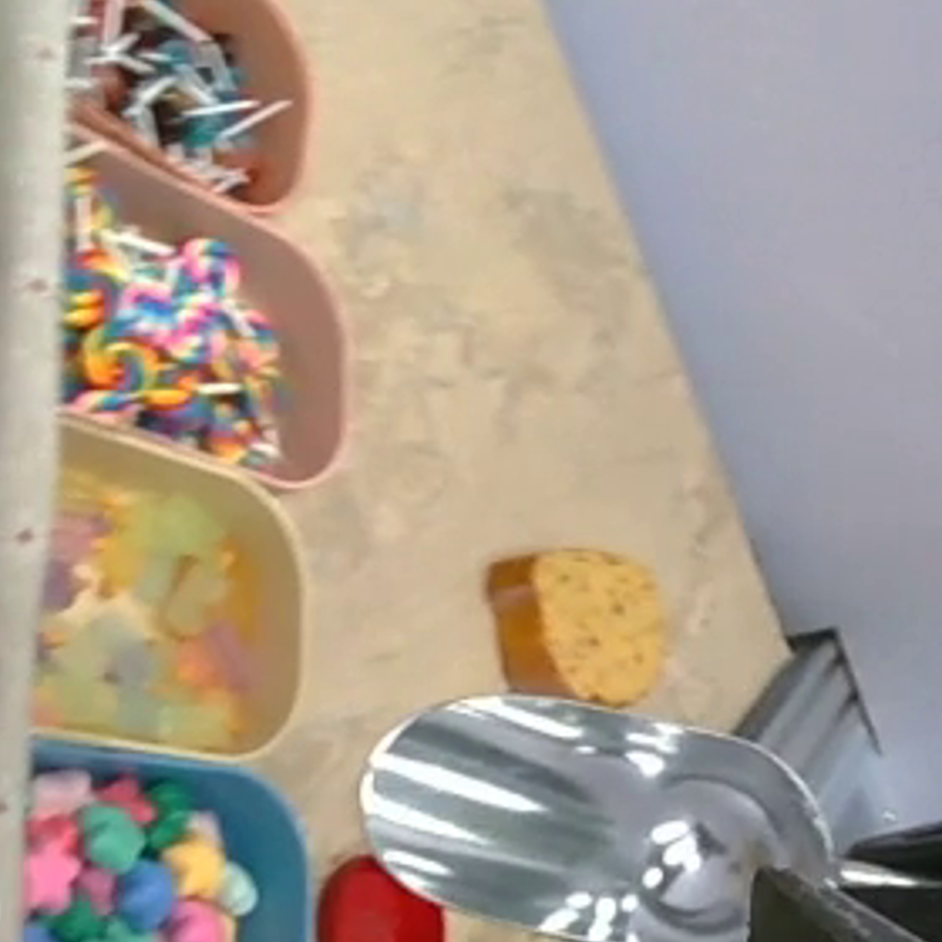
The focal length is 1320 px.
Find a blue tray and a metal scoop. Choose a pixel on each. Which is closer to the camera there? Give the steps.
Blue tray: at (139, 930), depth ≈ 41.7 cm
Metal scoop: at (583, 829), depth ≈ 31.2 cm
Compare the depths: 31.2 < 41.7
Closer: metal scoop
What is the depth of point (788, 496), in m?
0.86
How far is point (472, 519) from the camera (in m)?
0.62
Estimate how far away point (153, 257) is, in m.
0.46
